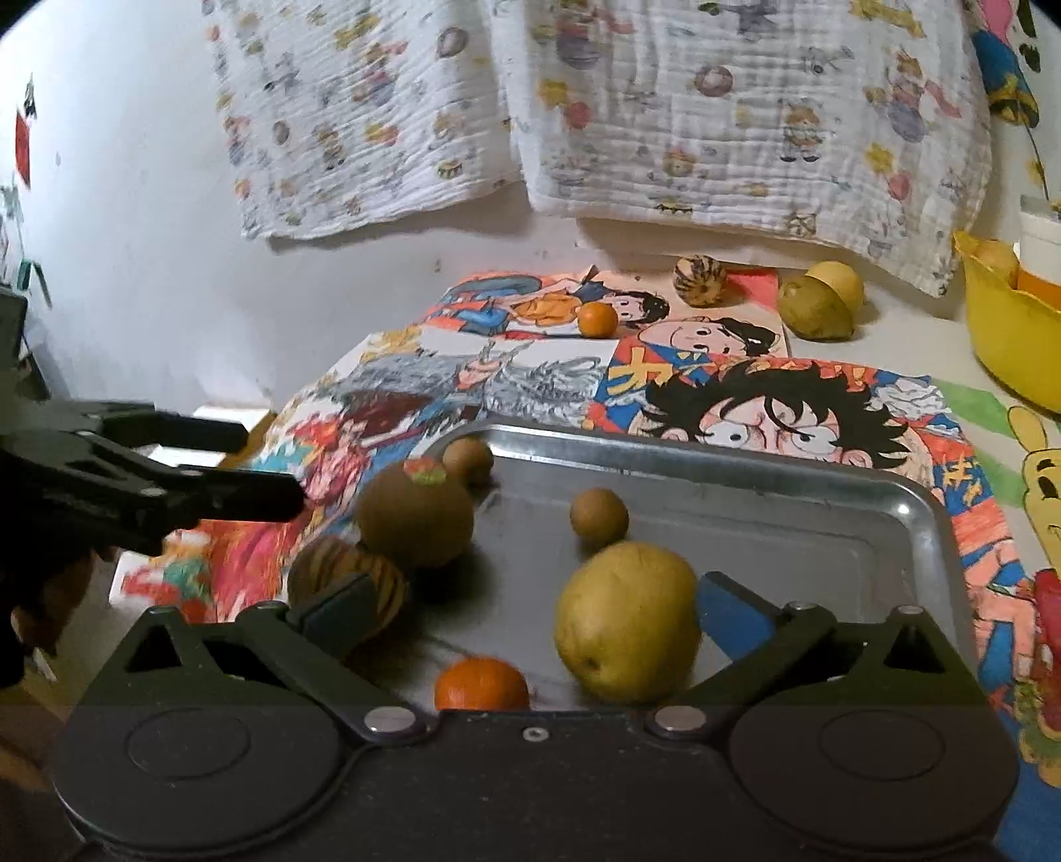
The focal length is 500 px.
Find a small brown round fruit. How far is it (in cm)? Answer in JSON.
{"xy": [598, 516], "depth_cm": 23.2}
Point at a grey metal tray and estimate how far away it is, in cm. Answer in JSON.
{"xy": [860, 543], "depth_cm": 20.7}
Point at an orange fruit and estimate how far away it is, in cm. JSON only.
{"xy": [477, 683], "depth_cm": 15.8}
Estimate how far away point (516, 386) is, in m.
0.38
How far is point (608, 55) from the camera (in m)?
0.34
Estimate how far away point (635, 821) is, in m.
0.04
